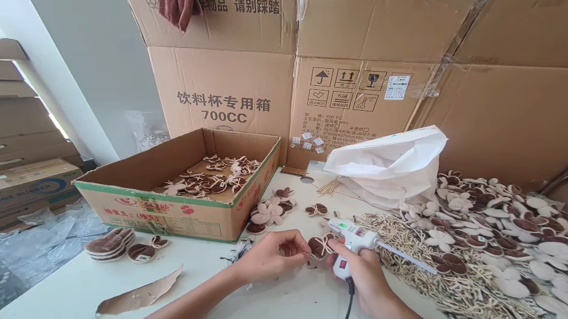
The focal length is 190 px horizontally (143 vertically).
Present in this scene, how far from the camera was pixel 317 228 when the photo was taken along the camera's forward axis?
0.48 meters

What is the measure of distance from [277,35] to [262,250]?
2.190 feet

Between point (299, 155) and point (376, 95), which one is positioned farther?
point (299, 155)

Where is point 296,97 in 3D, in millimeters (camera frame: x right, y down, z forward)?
(40, -268, 592)

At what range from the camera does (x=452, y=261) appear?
376 mm

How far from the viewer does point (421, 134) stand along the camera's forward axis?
379mm

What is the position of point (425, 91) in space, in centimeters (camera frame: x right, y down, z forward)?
(38.8, -24.9, 48.0)

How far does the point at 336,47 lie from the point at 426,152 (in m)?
0.42

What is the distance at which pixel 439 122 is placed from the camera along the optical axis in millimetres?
532

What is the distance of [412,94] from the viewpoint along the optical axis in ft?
1.61

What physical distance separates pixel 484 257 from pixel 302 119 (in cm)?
65.4

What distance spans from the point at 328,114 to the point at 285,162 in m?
0.30

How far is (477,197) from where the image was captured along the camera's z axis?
0.55 metres

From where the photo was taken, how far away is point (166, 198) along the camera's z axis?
0.35m

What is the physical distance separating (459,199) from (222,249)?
2.148 feet

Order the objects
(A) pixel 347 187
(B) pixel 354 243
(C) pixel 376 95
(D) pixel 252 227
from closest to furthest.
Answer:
(B) pixel 354 243
(D) pixel 252 227
(C) pixel 376 95
(A) pixel 347 187

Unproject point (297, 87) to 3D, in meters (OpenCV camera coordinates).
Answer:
(0.042, -0.299, 0.572)

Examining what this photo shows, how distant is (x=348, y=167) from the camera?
548 mm

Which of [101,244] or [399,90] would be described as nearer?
[101,244]

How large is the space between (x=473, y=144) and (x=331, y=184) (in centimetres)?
48.1

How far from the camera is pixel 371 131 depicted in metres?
0.59

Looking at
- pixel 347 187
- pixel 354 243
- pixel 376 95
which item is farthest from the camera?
pixel 347 187

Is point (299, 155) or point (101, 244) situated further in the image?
point (299, 155)
